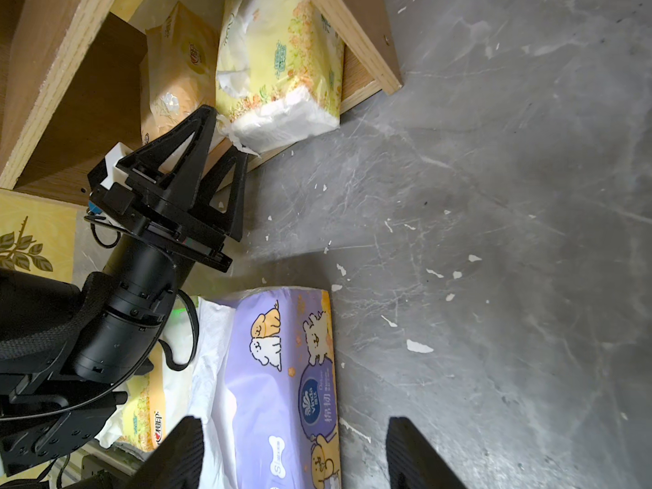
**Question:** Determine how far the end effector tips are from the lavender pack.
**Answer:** 9.3 cm.

